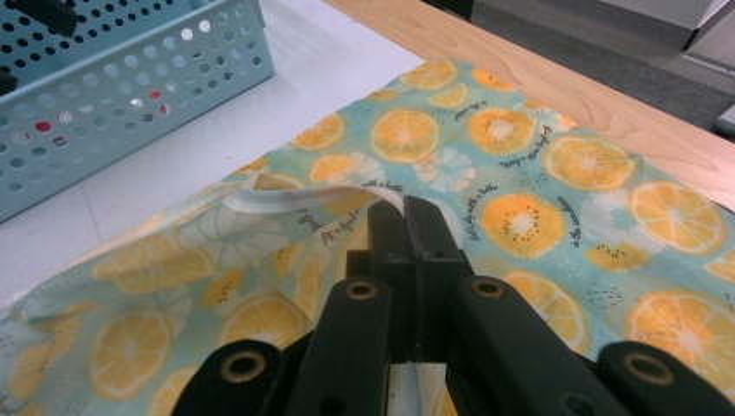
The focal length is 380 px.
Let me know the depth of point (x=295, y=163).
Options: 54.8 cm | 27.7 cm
27.7 cm
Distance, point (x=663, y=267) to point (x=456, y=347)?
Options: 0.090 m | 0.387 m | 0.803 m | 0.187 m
0.187 m
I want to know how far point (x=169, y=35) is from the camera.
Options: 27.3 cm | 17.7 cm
27.3 cm
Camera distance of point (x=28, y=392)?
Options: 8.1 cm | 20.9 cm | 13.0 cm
20.9 cm
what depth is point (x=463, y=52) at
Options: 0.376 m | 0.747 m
0.376 m
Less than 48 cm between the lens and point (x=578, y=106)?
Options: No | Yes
Yes
